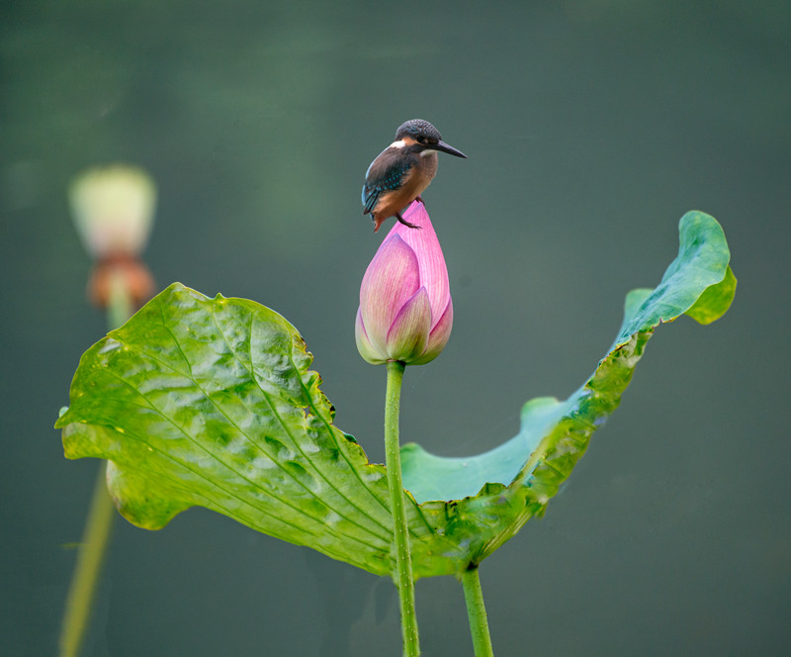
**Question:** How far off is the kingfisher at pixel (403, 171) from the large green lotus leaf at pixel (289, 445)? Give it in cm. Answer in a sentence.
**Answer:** The direct distance between the large green lotus leaf at pixel (289, 445) and the kingfisher at pixel (403, 171) works out to 26.1 centimetres.

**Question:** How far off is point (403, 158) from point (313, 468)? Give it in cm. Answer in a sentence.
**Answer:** The direct distance between point (313, 468) and point (403, 158) works out to 28.2 centimetres.

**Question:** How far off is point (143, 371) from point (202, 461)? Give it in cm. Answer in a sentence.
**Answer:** The direct distance between point (202, 461) and point (143, 371) works out to 9.8 centimetres.

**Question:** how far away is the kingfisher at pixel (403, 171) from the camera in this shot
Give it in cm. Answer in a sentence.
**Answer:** The distance from the camera to the kingfisher at pixel (403, 171) comes out to 77.0 centimetres.

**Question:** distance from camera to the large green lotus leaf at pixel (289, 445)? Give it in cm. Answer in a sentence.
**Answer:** The large green lotus leaf at pixel (289, 445) appears at a camera distance of 80.9 centimetres.

